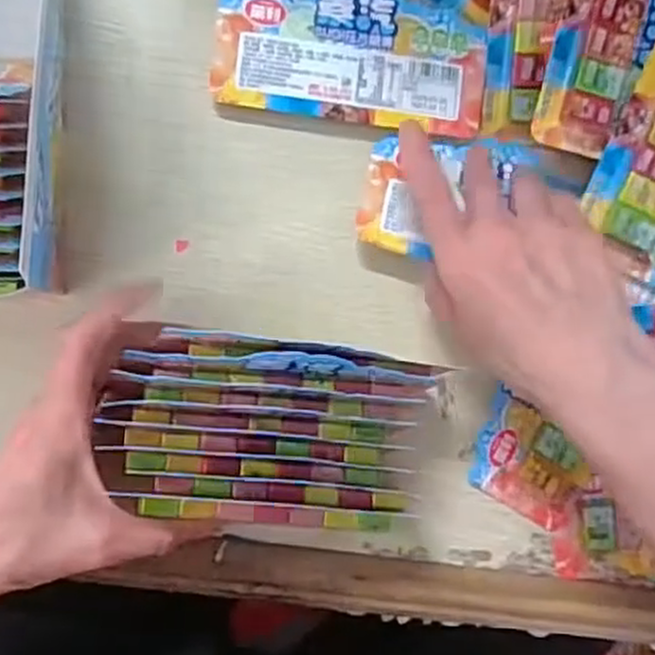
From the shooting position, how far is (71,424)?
0.305 meters

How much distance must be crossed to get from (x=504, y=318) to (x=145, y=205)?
0.191 meters

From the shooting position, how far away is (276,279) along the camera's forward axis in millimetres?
397

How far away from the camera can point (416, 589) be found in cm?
40.4

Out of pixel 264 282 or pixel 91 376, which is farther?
pixel 264 282

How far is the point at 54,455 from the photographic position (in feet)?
1.002

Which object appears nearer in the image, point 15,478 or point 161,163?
point 15,478

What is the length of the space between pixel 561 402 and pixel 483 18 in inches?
8.52

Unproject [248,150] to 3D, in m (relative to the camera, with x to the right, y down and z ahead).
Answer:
(-0.042, -0.093, 0.388)

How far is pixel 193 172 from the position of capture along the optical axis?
1.272 ft

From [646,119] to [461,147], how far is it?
0.095 m

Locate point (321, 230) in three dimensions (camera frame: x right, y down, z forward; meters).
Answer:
(-0.004, -0.052, 0.396)

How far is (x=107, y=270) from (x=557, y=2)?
274 millimetres

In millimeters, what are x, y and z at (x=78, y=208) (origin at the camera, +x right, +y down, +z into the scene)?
(-129, -61, 377)

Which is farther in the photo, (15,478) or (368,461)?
(368,461)

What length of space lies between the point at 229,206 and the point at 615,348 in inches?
7.88

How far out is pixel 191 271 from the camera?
0.387m

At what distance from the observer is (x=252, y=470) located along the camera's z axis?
1.139 feet

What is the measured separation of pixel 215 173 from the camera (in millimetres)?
389

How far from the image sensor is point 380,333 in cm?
40.4

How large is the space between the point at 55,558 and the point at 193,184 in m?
0.192
